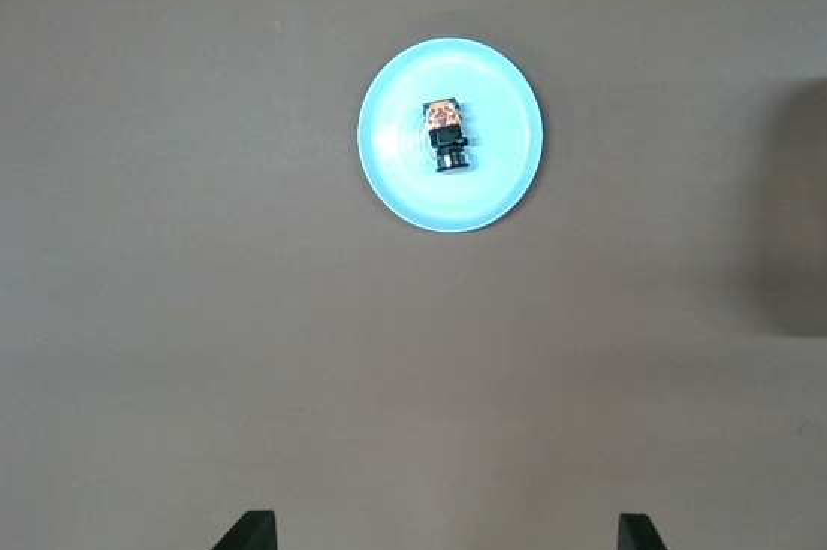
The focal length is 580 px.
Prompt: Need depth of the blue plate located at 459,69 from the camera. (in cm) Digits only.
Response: 56.8

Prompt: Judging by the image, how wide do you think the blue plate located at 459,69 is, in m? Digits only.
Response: 0.185

